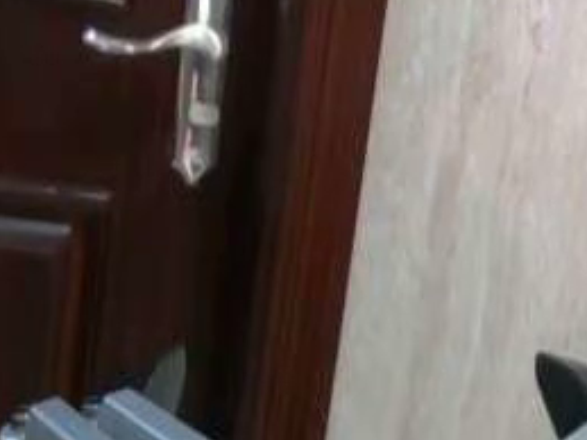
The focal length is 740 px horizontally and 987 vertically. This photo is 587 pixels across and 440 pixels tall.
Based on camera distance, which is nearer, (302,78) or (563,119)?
(302,78)

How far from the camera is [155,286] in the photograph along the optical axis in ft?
2.196

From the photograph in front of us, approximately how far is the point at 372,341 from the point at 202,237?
16.5 centimetres

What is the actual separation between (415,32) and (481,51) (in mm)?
60

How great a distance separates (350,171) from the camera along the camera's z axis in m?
0.566

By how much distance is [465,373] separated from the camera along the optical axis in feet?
2.153

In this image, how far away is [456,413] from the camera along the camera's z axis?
0.663 m

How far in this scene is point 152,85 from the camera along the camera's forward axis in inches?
24.86

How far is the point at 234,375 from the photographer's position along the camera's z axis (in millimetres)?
619

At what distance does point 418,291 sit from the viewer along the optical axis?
0.630 meters

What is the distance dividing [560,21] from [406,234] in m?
0.190

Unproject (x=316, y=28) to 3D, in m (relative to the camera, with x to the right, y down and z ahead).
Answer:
(0.017, -0.108, 0.545)

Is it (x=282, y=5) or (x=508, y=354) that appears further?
(x=508, y=354)

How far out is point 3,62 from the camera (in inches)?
23.69

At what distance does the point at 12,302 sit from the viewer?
2.114ft

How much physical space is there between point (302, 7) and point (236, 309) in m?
0.197

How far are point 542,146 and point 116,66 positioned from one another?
369 mm

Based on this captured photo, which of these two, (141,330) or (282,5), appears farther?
(141,330)

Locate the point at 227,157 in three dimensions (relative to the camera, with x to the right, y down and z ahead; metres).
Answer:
(-0.057, -0.042, 0.649)

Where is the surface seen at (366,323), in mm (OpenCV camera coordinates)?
(61, 63, 624)

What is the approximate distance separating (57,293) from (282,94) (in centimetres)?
24.1
